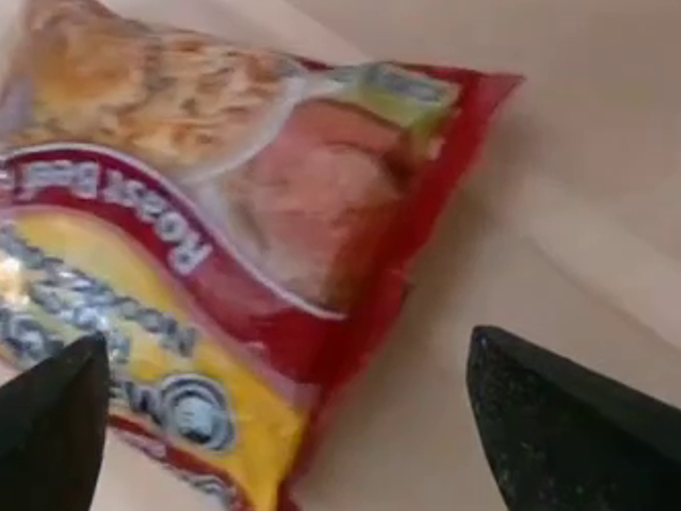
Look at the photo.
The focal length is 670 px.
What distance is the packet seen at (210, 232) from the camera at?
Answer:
About 14.8 centimeters.
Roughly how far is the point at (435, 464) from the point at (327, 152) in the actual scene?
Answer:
My estimate is 7.8 centimeters.
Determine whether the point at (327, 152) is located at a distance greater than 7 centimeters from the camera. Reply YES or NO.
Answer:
YES
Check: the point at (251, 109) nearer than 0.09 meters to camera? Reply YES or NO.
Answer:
NO
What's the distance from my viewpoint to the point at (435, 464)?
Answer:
Looks like 16.3 centimeters.
